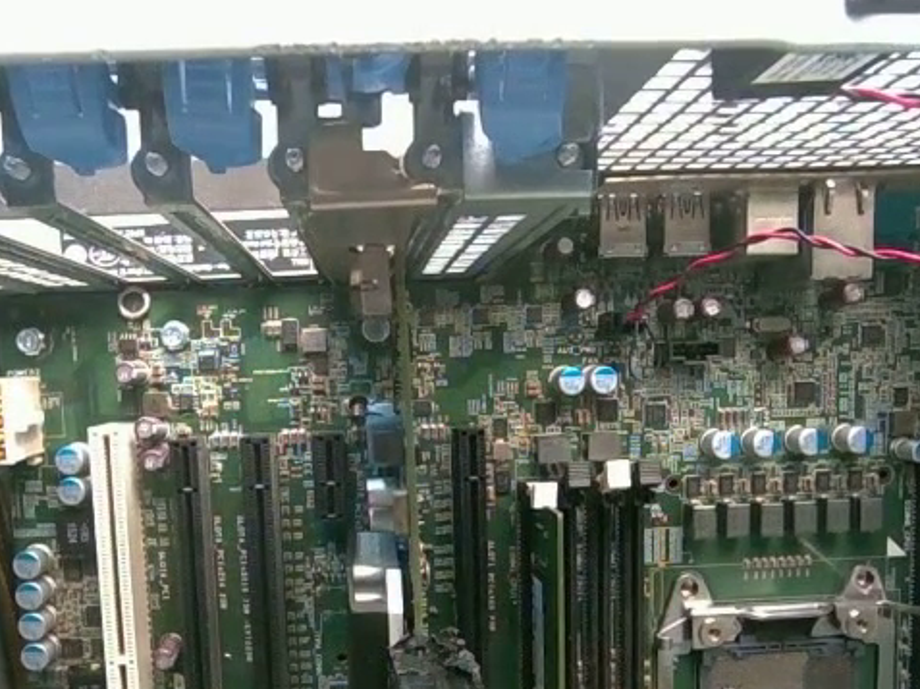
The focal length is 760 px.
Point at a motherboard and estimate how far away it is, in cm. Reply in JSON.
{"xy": [647, 516], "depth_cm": 23.0}
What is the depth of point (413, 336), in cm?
22.3
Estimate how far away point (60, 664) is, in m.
0.224
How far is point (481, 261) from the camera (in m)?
0.190
